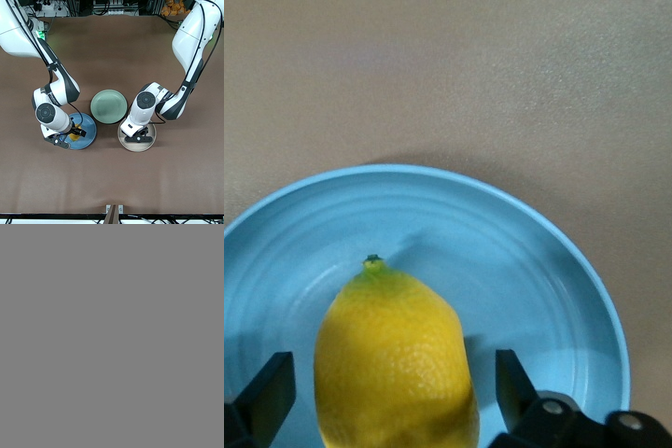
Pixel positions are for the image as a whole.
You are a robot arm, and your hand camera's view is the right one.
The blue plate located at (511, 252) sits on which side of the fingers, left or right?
Right

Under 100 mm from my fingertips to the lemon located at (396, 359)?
Yes

